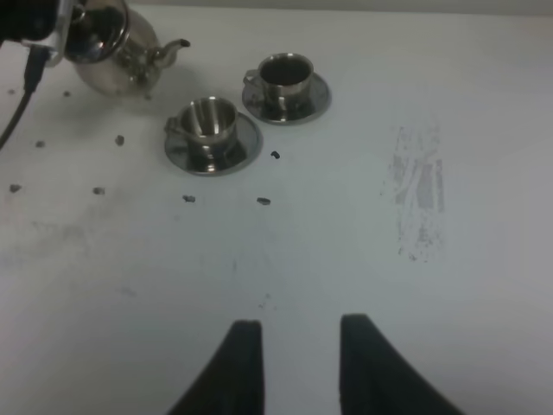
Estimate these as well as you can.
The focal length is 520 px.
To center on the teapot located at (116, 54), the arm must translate left.
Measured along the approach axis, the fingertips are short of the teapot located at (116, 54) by 37 cm.
